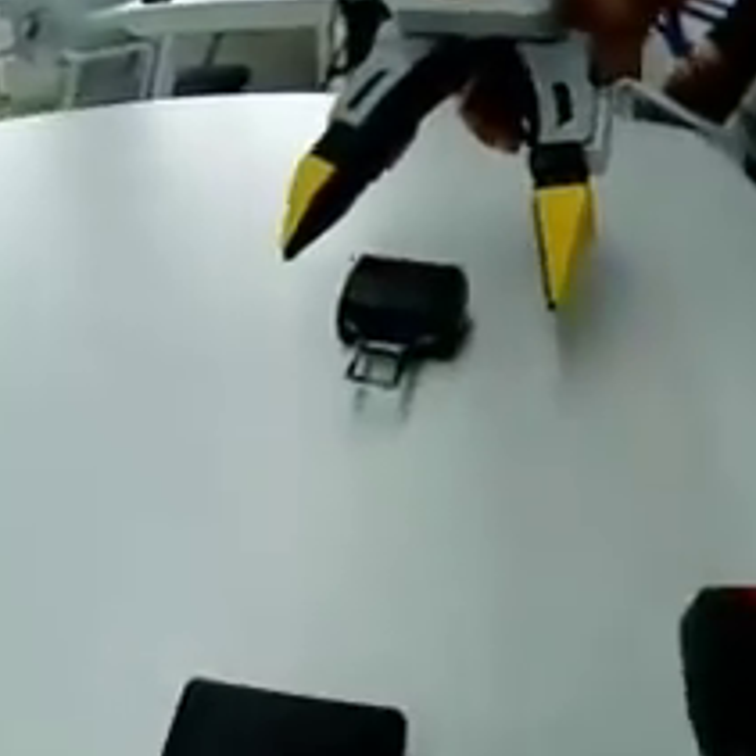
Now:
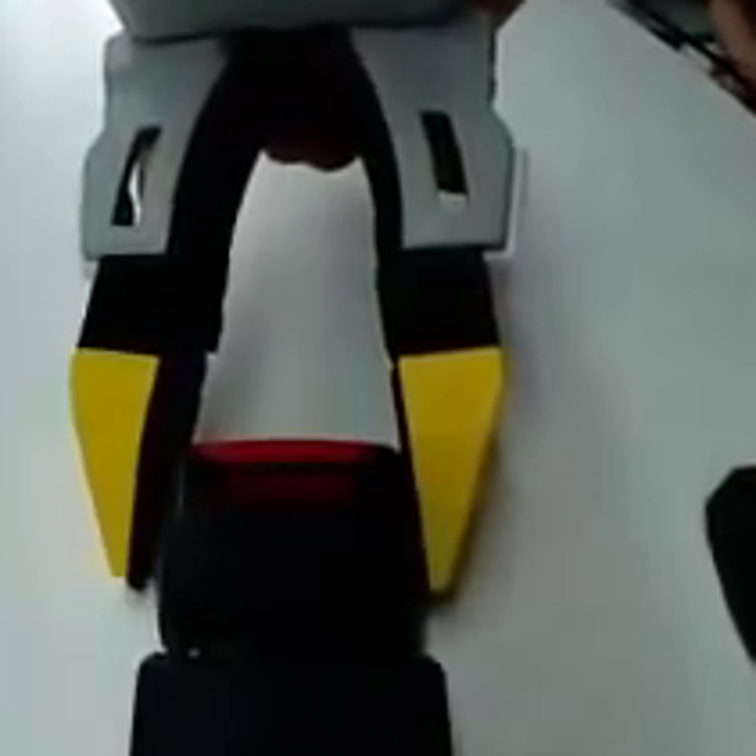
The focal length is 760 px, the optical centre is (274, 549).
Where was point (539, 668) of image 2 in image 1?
[510, 739]
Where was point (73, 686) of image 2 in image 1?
[135, 704]
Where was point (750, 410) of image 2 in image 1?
[754, 541]
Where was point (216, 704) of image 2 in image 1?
[229, 713]
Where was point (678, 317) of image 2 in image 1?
[705, 455]
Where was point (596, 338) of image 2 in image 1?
[622, 471]
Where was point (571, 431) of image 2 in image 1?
[580, 550]
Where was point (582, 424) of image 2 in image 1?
[591, 545]
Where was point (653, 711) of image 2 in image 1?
out of view
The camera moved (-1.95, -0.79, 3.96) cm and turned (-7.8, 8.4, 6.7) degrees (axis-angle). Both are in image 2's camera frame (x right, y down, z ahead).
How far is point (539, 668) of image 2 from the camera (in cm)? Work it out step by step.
Same point in image 1: (510, 739)
Lens distortion: too large to triangulate
Estimated depth ≈ 14.8 cm
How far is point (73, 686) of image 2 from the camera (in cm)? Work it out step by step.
Same point in image 1: (135, 704)
Lens distortion: too large to triangulate
Estimated depth ≈ 14.8 cm
